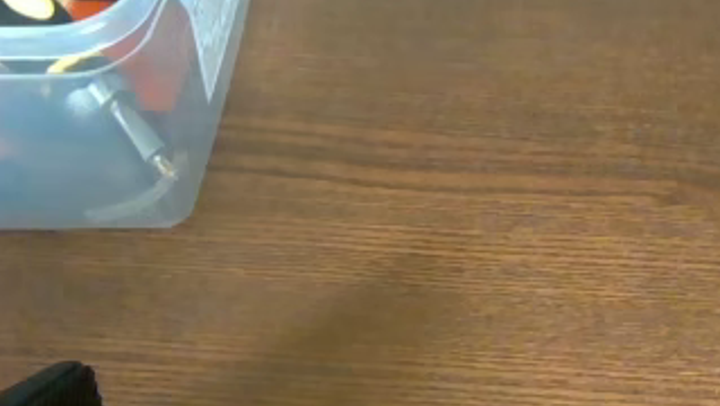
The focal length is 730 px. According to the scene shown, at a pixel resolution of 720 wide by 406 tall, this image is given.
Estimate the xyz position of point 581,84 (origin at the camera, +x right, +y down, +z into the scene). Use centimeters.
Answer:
(9.4, -5.0, 29.8)

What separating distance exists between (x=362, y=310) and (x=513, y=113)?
104mm

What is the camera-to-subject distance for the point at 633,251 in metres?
0.25

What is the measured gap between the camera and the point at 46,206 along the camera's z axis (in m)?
0.26

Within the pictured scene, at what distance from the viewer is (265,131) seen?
0.29 m

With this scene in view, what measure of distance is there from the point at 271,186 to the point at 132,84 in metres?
0.08

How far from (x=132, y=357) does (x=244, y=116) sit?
103 millimetres

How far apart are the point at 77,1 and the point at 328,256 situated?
16.5 centimetres

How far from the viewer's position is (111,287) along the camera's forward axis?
0.841ft

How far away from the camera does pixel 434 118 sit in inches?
11.47

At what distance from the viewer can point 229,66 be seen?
0.30 metres

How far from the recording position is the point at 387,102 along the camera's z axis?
0.978ft

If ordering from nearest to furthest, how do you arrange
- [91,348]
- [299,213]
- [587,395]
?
[587,395] < [91,348] < [299,213]

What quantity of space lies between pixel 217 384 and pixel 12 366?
63 mm

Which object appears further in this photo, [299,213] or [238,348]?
[299,213]

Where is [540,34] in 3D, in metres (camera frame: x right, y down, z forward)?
(0.081, -0.075, 0.317)

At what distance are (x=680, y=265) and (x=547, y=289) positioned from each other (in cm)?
4.8

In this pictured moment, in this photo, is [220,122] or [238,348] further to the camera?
[220,122]

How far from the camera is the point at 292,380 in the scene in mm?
233

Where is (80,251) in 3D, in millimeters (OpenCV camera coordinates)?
(-94, 16, 266)

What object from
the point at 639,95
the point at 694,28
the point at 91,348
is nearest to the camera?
the point at 91,348

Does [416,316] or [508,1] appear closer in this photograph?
[416,316]

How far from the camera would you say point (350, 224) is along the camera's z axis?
26.5 cm
